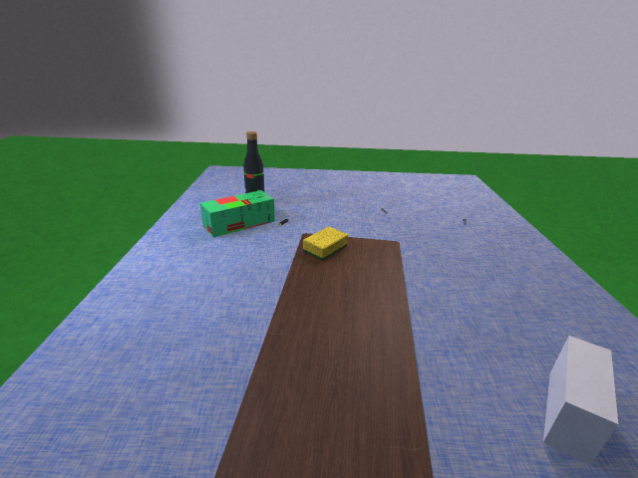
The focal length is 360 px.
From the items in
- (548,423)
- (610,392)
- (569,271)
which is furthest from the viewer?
(569,271)

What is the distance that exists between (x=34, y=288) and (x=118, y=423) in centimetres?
212.7

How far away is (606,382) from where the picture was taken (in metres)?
0.473

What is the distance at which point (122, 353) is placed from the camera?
0.599 metres

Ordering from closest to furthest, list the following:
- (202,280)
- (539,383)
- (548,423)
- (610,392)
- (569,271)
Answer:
(610,392) < (548,423) < (539,383) < (202,280) < (569,271)

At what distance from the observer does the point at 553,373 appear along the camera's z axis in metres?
0.562

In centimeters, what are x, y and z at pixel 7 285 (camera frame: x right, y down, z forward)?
(-183.9, 27.4, 211.5)

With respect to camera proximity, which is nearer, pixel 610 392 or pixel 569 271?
pixel 610 392

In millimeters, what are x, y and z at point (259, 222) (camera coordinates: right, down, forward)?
(-169, -47, 1024)

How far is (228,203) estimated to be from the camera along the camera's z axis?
978 millimetres

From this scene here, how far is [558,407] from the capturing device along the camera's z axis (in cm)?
46.7

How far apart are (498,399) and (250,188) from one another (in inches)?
32.60

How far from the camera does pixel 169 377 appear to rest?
559 mm

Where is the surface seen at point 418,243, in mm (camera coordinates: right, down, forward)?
(267, 12, 964)

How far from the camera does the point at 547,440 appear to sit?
0.481m

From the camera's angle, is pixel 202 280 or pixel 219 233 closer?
pixel 202 280

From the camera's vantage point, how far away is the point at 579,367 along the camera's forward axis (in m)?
0.494

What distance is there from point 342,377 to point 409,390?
104 millimetres

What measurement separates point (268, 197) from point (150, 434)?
67.0 cm

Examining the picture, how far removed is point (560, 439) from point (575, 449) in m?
0.019

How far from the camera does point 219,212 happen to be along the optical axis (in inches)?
36.90

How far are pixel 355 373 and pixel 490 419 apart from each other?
7.97 inches

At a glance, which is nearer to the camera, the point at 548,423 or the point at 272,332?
the point at 548,423
